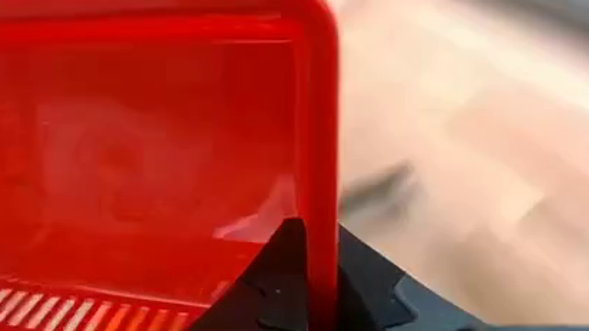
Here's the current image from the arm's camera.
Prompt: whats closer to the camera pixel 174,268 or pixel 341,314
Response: Pixel 341,314.

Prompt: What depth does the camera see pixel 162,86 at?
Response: 166 millimetres.

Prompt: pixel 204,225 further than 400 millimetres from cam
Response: No.

